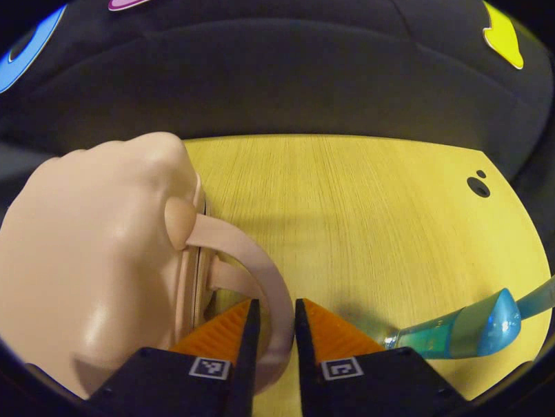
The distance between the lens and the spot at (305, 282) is 9.0 inches.
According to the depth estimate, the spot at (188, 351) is 3.0 inches from the camera.
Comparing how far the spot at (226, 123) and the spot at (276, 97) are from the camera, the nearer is the spot at (276, 97).
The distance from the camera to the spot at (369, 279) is 8.8 inches.
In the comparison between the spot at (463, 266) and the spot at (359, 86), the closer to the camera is the spot at (463, 266).
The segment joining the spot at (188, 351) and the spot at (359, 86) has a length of 15.0 inches.
